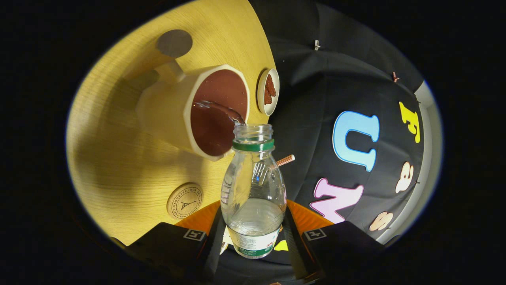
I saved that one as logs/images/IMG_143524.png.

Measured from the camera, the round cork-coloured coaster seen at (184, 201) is 239 millimetres away.
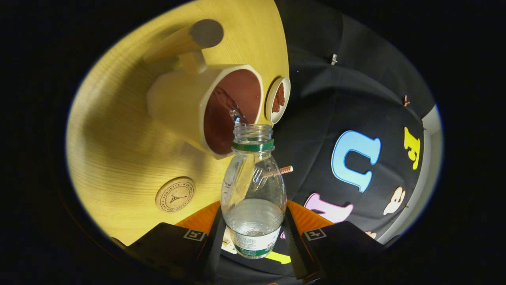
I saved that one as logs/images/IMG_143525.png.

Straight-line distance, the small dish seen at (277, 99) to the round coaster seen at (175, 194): 526 millimetres.
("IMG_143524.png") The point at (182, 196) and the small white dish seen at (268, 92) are 518 millimetres apart.
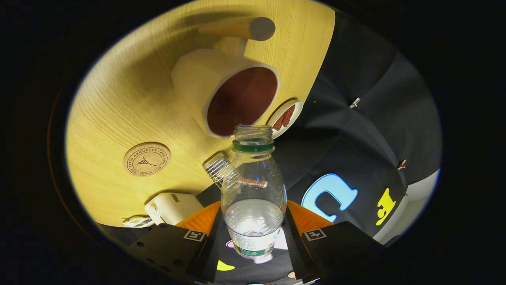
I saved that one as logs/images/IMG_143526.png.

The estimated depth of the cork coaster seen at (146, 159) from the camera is 203 millimetres.
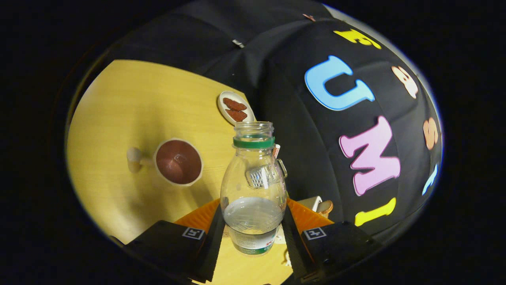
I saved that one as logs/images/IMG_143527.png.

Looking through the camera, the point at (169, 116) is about 329 millimetres away.
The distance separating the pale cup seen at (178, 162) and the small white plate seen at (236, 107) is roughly 437 millimetres.
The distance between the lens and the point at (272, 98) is 676 millimetres.
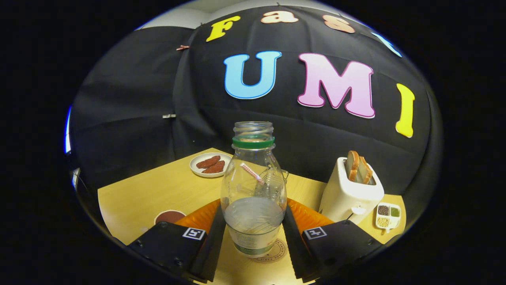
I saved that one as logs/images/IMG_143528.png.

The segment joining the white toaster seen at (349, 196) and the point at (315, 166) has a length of 367 millimetres.
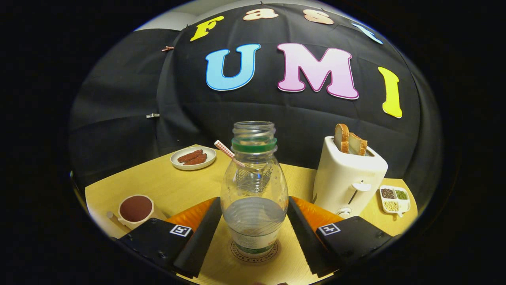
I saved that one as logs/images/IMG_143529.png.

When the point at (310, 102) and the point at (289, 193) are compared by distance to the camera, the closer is the point at (289, 193).
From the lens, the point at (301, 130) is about 492 millimetres away.
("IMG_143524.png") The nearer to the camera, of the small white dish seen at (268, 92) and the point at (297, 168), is the small white dish seen at (268, 92).
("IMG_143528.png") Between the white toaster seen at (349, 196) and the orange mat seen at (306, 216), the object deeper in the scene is the white toaster.
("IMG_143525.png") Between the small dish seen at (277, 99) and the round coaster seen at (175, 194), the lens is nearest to the round coaster.
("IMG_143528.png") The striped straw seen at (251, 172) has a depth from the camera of 95 millimetres.
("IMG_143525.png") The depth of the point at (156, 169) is 177 millimetres.
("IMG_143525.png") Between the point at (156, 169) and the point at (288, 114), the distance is 665 millimetres.
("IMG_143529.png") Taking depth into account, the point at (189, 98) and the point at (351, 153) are 883 millimetres apart.
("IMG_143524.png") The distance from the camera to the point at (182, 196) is 234 millimetres.
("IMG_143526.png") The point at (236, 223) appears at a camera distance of 96 millimetres.
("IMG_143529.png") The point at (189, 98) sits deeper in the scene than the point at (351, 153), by 491 millimetres.
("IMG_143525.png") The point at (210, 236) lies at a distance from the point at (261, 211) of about 47 millimetres.
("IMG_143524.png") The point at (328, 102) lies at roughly 597 millimetres from the camera.
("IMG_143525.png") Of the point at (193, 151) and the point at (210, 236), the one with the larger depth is the point at (193, 151).
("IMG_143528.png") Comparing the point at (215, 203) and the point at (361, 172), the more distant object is the point at (361, 172).
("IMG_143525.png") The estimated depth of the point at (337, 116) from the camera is 612 millimetres.
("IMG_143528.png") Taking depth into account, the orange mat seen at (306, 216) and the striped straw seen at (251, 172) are 70 millimetres apart.
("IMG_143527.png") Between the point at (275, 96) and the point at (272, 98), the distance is 22 millimetres.
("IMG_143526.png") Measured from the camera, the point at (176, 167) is 315 millimetres away.
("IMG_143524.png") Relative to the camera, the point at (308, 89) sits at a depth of 645 millimetres.
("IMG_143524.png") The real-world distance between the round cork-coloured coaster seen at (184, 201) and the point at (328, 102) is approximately 789 millimetres.
